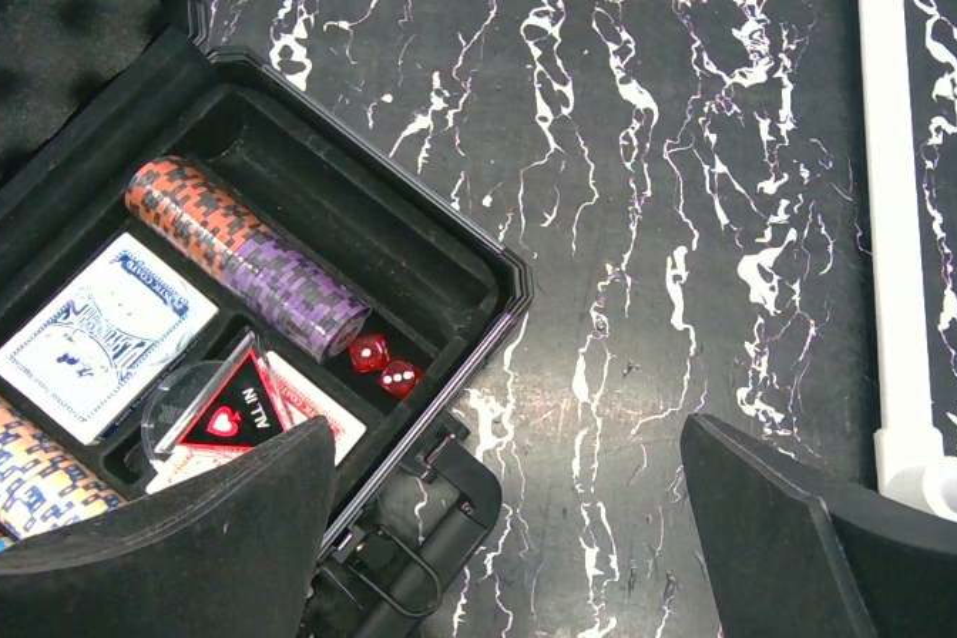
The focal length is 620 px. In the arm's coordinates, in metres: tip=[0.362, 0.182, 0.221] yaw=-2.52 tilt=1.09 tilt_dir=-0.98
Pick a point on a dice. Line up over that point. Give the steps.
Dice: at (368, 348)
Where the gripper would land: (490, 459)
Offset right in the picture ≈ -0.065 m
Offset up in the picture ≈ 0.057 m
Picture right, in the arm's axes = (cos(yaw), sin(yaw)) = (cos(-2.52), sin(-2.52)) = (-0.813, -0.582)
Picture up, in the arm's axes = (-sin(yaw), cos(yaw)) = (0.582, -0.813)
Move = offset right × picture right + offset up × picture up = -0.065 × (-0.813, -0.582) + 0.057 × (0.582, -0.813) = (0.086, -0.009) m
Goal = tip + move = (0.362, 0.182) + (0.086, -0.009) = (0.448, 0.173) m
Distance to move = √(0.086² + (-0.009)²) = 0.086 m
Lined up already (within 0.02 m)? 0.086 ≥ 0.02, so no
